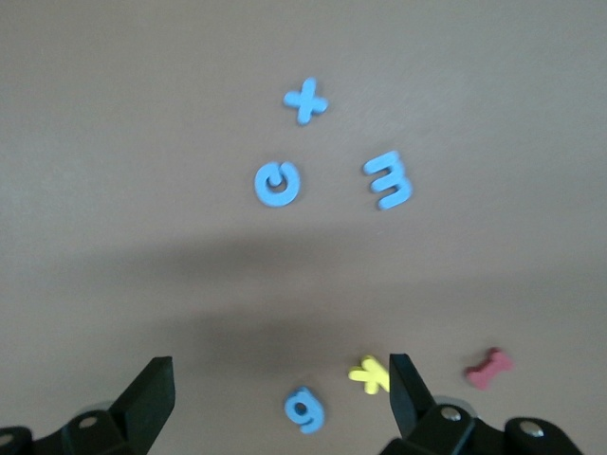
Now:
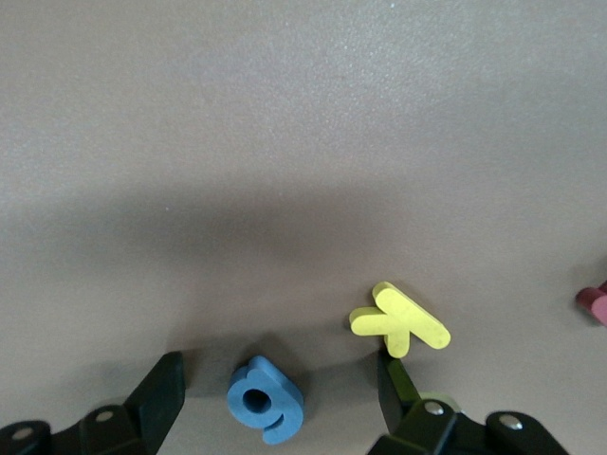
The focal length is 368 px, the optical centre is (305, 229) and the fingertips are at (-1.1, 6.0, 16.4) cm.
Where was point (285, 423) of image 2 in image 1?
[313, 423]
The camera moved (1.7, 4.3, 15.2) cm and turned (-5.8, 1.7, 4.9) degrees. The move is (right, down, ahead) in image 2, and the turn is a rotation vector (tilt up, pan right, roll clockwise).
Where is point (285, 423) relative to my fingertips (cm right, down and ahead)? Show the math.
Match in image 1: (313, 423)
Lens distortion: small
Corrected for the turn = (313, 423) rotated by (5.8, -1.7, -4.9) degrees = (316, 377)
Parallax in y = 377 - 423 = -46 px
Pixels from centre = 377 - 229 = 148 px
Depth = (focal length × move down - pixels from centre × move ahead) / parallax = (368 × 4.3 - 148 × 15.2) / (-46) = (1582.4 - 2249.6) / (-46) = -667.2 / (-46) = 14.5 cm
Right of the camera = (x - centre x) × depth / focal length = (285 - 305) × 14.5 / 368 = -0.8 cm
Down from the camera = (y - centre y) × depth / focal length = (423 - 229) × 14.5 / 368 = 7.6 cm
Offset = (right, down, depth) - fingertips = (-0.8, 7.6, 14.5) - (-1.1, 6.0, 16.4) = (0.3, 1.6, -1.9) cm
Between the fingers? maybe
